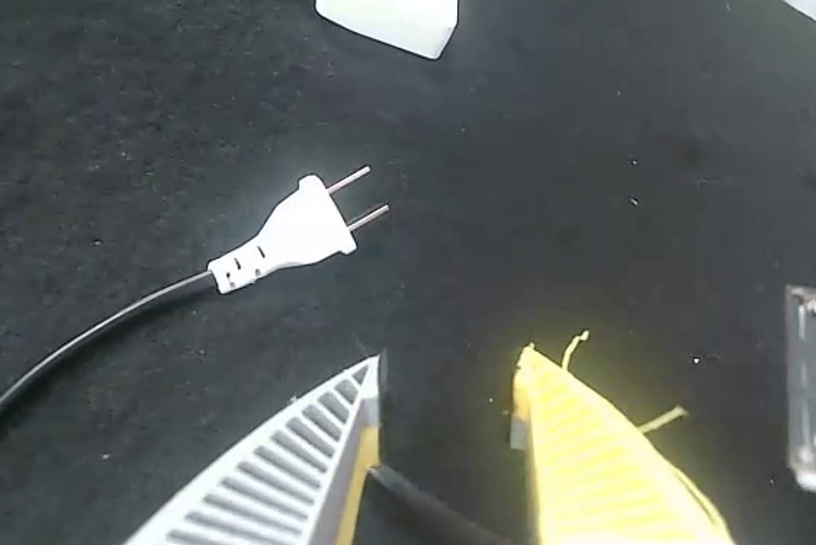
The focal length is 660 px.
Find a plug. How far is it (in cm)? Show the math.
Position in the image: (305, 230)
Opposite edges: (285, 198), (306, 263)
Size in pixels = sqrt((306 - 285)**2 + (263 - 198)**2) = 68 px
Real size ~ 2.1 cm
Distance = focal length * real size / size in pixels = 660 * 2.1 / 68 = 20.4 cm
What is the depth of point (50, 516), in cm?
14.3
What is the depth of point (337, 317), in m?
0.19
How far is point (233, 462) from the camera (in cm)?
9.2
